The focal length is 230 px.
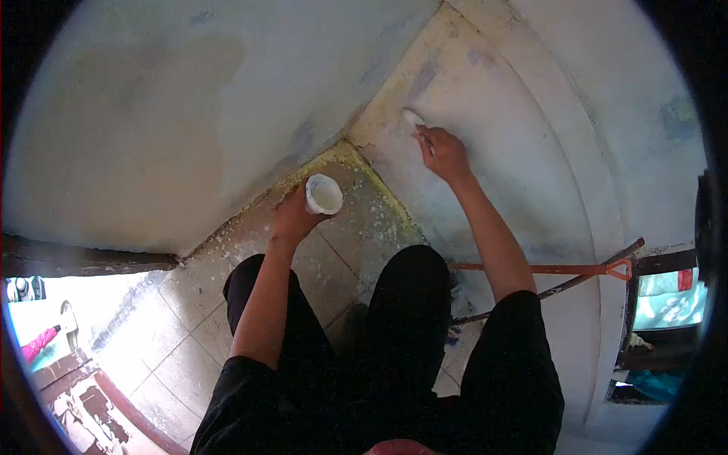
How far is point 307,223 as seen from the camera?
0.496 meters

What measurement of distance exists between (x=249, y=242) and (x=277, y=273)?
0.380 metres

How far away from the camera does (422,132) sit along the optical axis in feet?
1.477

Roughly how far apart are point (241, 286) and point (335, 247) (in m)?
0.412

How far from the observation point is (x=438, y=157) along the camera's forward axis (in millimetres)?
433

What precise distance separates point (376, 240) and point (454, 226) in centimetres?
29.7

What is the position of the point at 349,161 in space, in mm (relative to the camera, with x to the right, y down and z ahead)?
(-36, -265, 888)

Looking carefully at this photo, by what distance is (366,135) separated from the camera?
783 mm

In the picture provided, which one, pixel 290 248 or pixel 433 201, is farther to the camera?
pixel 433 201

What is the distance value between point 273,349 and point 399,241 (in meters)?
0.677

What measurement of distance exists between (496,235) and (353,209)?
0.570 meters

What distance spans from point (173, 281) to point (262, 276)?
516 mm

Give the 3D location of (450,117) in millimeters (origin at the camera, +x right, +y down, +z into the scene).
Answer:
(218, -265, 477)

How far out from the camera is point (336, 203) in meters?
0.506

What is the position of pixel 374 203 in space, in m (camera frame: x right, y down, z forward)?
(0.064, -0.098, 0.902)

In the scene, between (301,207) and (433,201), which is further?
(433,201)

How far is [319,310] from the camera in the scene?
0.770 metres

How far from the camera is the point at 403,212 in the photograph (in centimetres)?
93.6

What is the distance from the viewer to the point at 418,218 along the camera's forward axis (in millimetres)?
890

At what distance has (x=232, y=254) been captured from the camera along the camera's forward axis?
27.43 inches
